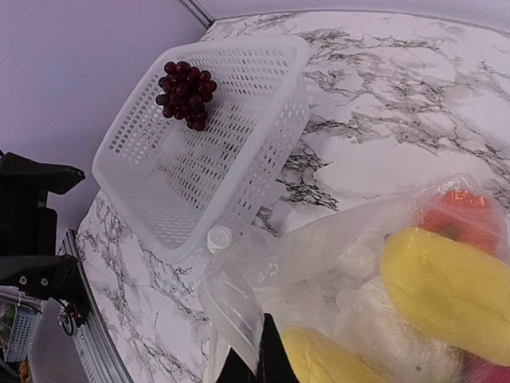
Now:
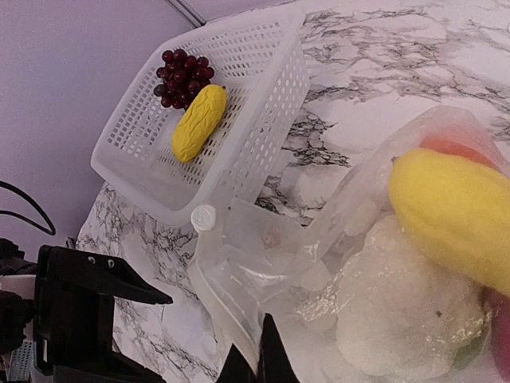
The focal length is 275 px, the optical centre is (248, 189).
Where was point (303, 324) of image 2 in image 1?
hidden
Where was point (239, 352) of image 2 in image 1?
on the gripper
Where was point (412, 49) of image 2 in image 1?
[418, 89]
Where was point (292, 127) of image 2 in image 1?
[288, 159]
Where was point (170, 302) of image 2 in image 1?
moved
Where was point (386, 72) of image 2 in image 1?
[388, 112]
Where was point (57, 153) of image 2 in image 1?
[60, 149]
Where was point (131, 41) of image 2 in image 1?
[136, 38]
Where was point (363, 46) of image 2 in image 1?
[368, 78]
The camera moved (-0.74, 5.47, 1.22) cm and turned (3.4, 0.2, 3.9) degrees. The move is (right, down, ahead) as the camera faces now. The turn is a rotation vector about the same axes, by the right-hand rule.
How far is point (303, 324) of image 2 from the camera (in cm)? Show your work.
Match in image 1: hidden, so can't triangulate
Estimated depth ≈ 21.2 cm
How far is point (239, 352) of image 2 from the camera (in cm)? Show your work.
Match in image 1: it moves with the camera, so can't triangulate
Estimated depth ≈ 6.9 cm
